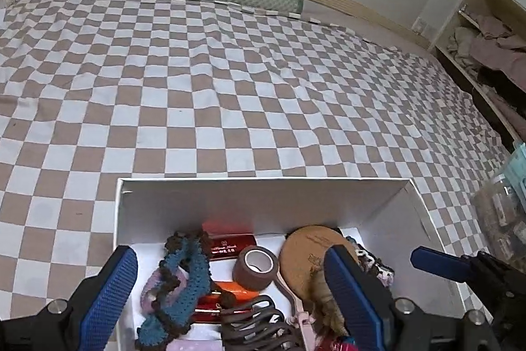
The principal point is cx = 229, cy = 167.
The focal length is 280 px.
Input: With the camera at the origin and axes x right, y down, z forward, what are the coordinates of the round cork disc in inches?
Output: 3.3, 3.4, 11.5
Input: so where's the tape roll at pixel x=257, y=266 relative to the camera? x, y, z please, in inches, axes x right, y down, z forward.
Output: 1.1, 3.5, 10.3
